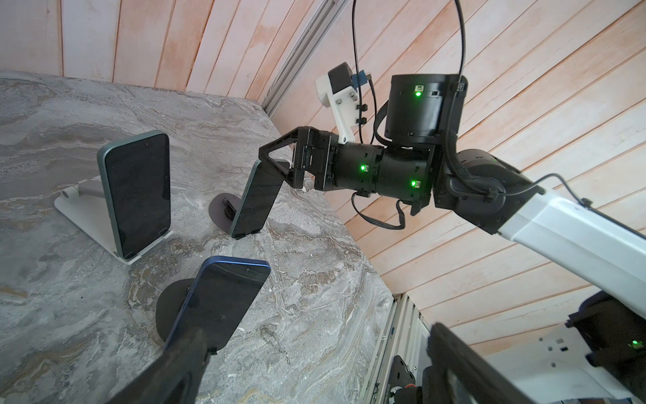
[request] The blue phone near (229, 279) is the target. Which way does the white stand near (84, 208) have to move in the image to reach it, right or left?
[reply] right
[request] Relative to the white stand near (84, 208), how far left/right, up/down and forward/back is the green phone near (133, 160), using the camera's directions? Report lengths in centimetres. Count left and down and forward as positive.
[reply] (-11.1, -4.4, -6.0)
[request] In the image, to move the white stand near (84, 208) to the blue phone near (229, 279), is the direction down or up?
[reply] down
